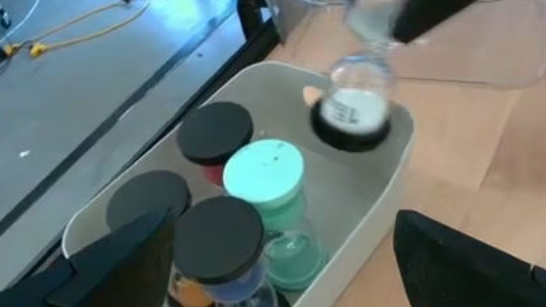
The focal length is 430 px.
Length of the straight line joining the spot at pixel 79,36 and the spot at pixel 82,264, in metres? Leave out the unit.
2.825
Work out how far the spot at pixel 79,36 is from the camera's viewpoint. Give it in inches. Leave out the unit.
100.2
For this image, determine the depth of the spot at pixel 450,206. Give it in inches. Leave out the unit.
12.2
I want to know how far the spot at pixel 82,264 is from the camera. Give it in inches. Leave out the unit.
2.8
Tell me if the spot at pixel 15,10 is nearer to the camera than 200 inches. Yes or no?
Yes.
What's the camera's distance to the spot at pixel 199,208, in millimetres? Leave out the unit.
217
